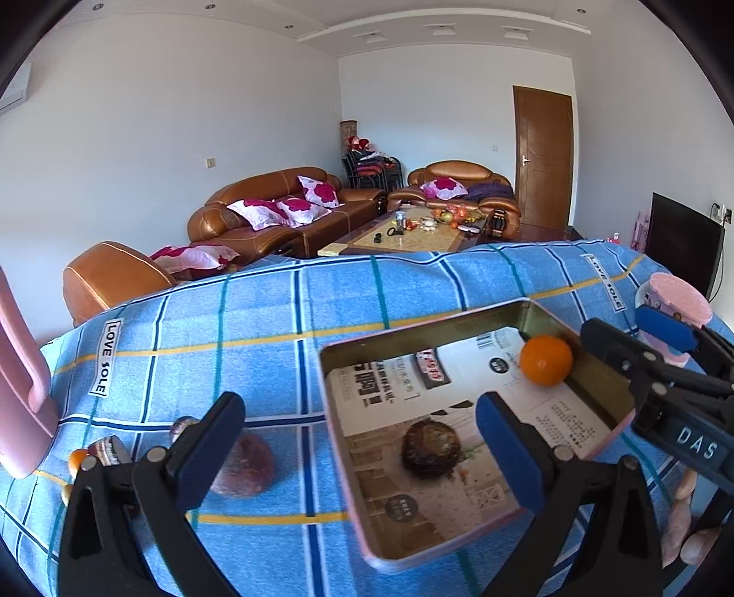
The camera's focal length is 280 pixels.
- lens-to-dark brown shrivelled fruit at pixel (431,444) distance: 147 millimeters
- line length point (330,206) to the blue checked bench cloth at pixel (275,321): 2771 millimeters
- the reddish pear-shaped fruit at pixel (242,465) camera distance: 130 millimeters
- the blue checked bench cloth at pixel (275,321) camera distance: 255 millimeters
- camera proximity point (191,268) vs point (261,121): Point (191,268)
